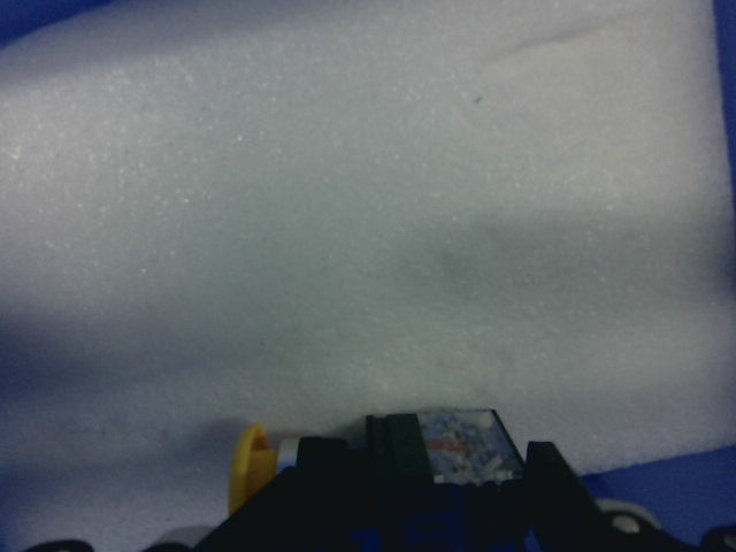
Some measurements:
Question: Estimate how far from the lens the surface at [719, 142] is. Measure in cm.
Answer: 14.8 cm

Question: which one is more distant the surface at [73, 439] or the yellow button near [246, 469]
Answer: the surface at [73, 439]

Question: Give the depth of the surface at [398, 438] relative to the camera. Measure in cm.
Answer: 14.3 cm

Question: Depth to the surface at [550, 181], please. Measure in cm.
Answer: 15.1 cm

